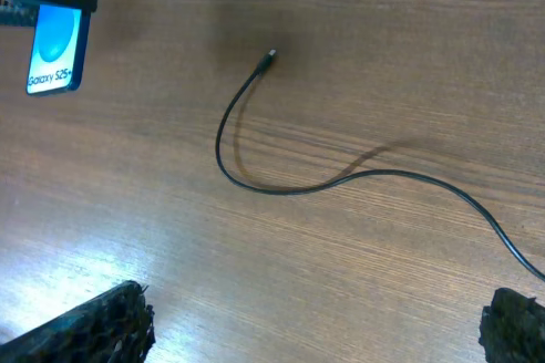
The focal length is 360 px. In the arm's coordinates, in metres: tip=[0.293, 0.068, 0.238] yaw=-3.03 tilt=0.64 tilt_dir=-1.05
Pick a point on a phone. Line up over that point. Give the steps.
Phone: pixel (57, 49)
Where the gripper would land: (398, 250)
Offset right in the image ≈ -0.280 m
Offset up in the image ≈ 0.174 m
Image right, in the arm's axes = (cos(yaw), sin(yaw)) = (cos(-3.03), sin(-3.03)) = (-0.994, -0.111)
Image up, in the arm's axes = (-sin(yaw), cos(yaw)) = (0.111, -0.994)
Move = offset right × image right + offset up × image up = -0.280 × (-0.994, -0.111) + 0.174 × (0.111, -0.994) = (0.298, -0.142) m
Target = tip + move = (0.293, 0.068) + (0.298, -0.142) = (0.591, -0.074) m
Distance to move = √(0.298² + (-0.142)²) = 0.330 m
Lined up before the move (within 0.02 m)? 0.330 ≥ 0.02, so no
